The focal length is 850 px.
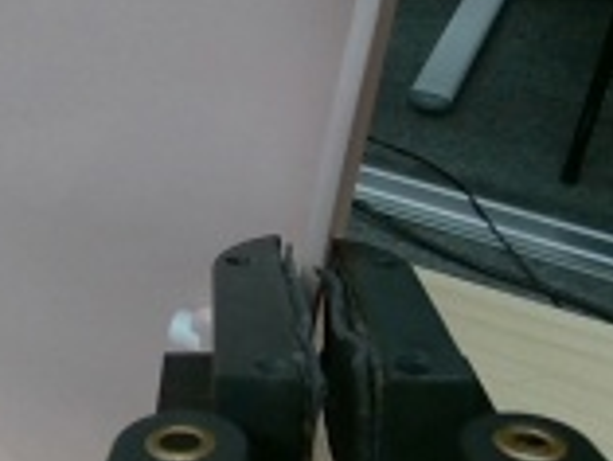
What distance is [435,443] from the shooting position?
0.252 ft

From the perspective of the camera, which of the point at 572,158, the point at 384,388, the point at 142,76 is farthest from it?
the point at 572,158

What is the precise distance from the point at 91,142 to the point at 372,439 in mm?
106

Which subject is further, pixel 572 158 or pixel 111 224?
pixel 572 158

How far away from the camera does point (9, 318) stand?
0.18m

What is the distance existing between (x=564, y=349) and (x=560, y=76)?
1.19 metres

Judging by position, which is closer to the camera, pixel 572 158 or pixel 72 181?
pixel 72 181

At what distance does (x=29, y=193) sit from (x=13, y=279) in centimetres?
1.9

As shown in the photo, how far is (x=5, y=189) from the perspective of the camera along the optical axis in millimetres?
173

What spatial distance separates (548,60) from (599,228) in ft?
1.26

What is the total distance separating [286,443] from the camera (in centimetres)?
7.8

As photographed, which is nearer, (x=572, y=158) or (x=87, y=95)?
(x=87, y=95)

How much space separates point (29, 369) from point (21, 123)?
2.04 inches

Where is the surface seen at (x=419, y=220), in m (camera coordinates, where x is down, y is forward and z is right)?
(-0.013, 1.255, 0.161)

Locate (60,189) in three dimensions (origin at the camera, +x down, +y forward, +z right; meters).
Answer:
(-0.008, 0.168, -0.050)

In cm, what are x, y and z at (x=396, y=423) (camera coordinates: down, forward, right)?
(1.7, 7.6, 0.8)

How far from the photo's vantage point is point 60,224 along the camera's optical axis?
0.17 meters

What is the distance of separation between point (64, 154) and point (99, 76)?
0.02 meters

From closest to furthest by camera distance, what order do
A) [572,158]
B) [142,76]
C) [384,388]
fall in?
1. [384,388]
2. [142,76]
3. [572,158]

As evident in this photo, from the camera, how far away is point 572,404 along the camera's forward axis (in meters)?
0.34

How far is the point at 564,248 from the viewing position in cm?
121.5

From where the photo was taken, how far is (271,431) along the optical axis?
78 mm

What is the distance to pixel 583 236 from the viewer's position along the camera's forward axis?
1.23 m
